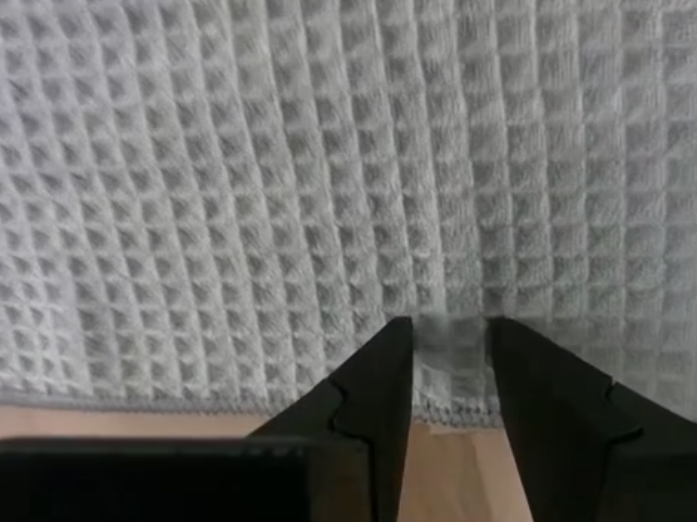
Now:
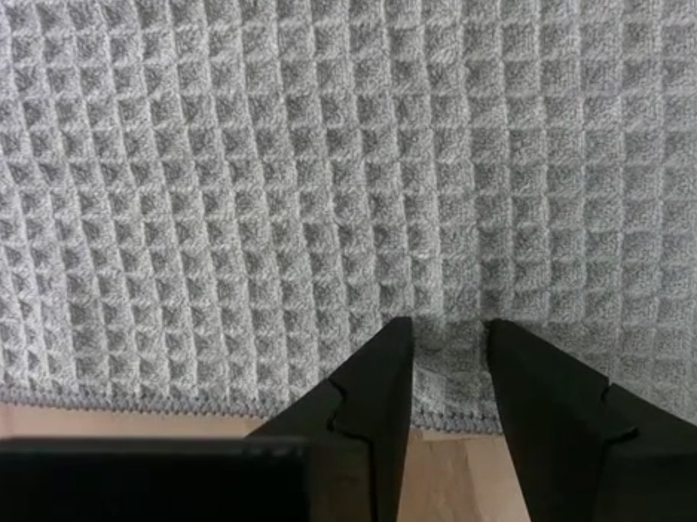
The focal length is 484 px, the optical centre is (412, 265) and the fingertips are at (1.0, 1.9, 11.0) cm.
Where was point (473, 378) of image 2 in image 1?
[478, 374]
